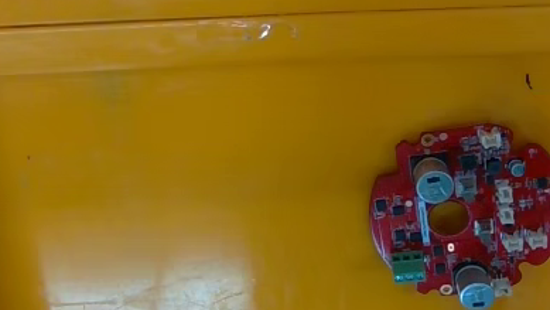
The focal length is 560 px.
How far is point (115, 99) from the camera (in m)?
0.25
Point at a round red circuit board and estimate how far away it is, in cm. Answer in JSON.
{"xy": [474, 194], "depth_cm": 25.5}
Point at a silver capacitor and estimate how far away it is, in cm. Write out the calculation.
Location: (431, 179)
Endpoints: (421, 159), (442, 201)
Span in the image = √((442 − 421)² + (201 − 159)²) = 47 px
Physical span ≈ 2.0 cm
Distance = focal length × physical span / span in the image = 560 × 2.0 / 47 = 23.8 cm
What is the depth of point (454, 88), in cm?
24.9
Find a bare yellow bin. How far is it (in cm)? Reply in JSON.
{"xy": [187, 9], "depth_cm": 16.9}
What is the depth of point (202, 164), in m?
0.26
